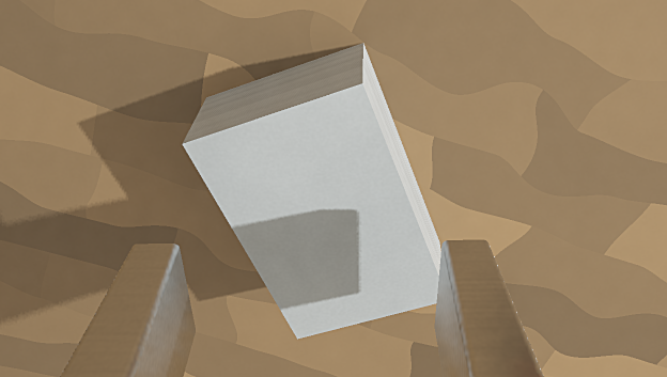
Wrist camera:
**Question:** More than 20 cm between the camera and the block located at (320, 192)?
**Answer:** No.

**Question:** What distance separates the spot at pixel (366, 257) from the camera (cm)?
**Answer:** 13.2 cm.

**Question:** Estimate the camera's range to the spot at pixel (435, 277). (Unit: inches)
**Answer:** 5.3 in.

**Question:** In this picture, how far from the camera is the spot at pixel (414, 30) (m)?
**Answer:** 0.125 m.

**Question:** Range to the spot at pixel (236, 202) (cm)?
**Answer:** 12.6 cm.

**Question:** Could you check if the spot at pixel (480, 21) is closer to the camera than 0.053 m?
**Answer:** No.

